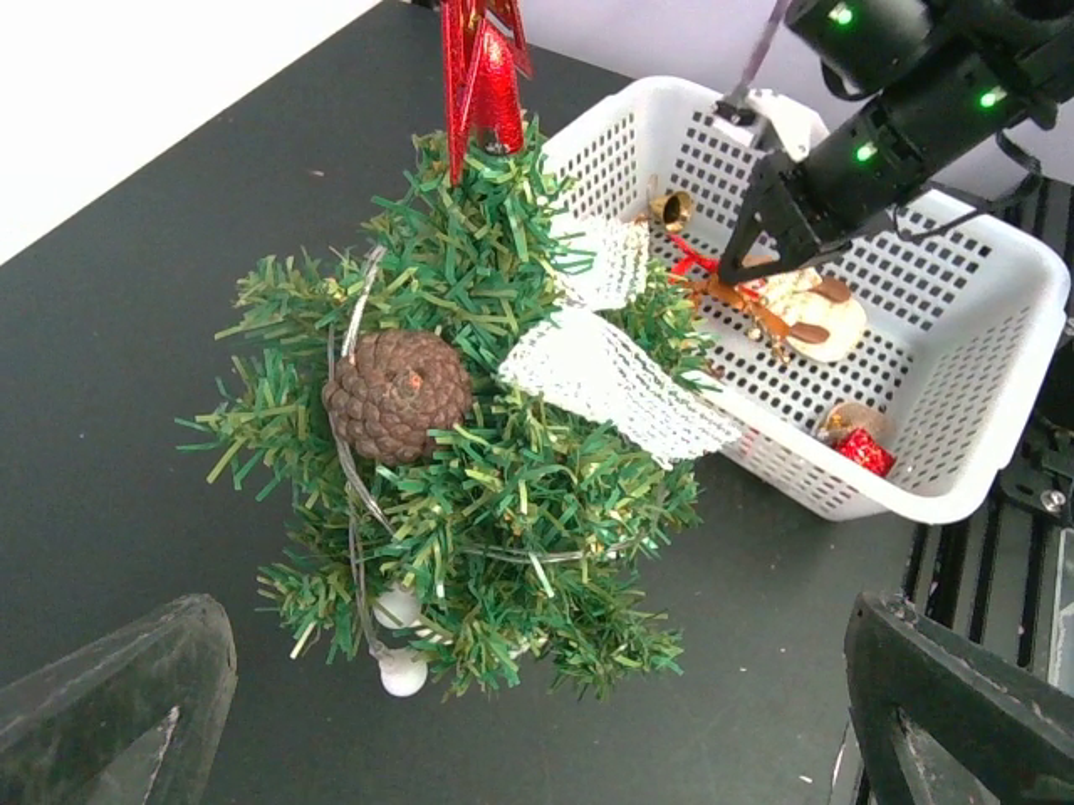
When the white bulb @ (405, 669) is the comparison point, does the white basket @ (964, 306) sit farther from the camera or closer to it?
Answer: farther
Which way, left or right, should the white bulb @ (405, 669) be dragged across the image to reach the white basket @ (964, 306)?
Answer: right
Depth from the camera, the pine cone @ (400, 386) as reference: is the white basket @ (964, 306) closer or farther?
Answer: farther
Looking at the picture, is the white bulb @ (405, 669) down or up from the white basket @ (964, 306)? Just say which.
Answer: down
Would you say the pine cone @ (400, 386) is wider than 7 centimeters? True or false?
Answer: False.
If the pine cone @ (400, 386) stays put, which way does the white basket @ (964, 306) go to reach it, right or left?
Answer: left
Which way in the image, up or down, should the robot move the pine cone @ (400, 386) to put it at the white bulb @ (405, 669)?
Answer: down
